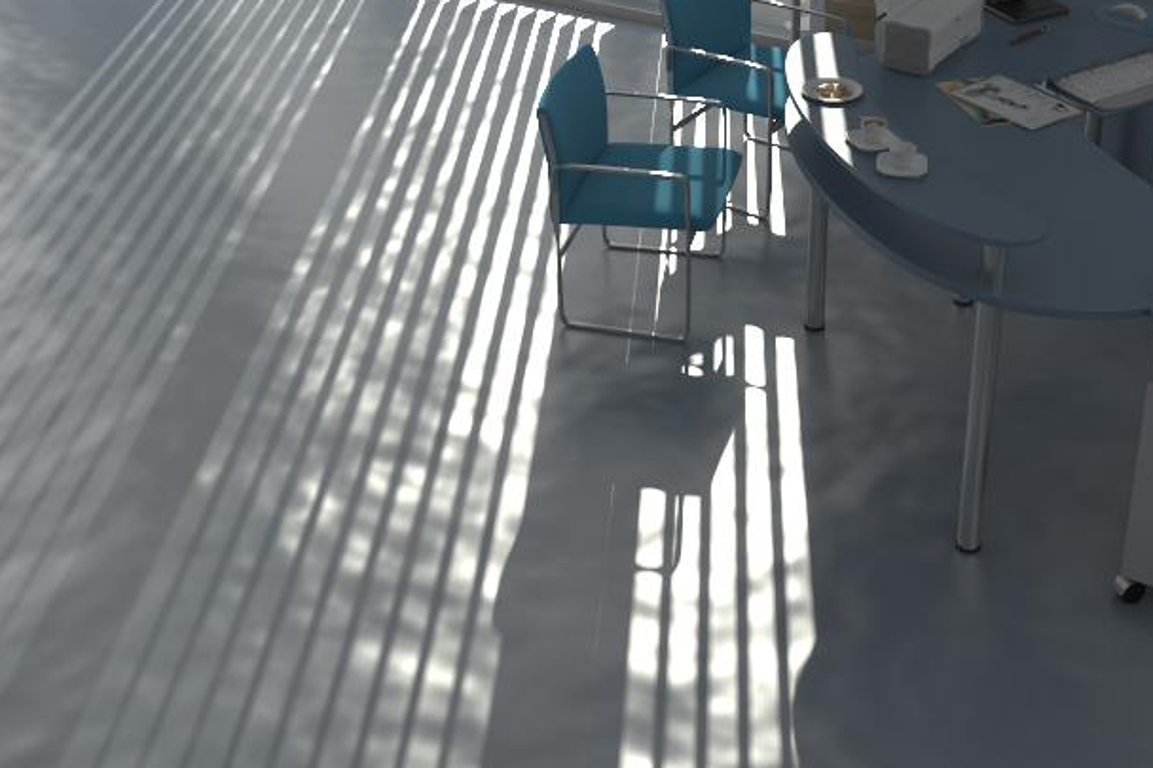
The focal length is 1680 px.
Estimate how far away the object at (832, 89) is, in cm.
432.8
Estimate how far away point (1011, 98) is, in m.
4.60
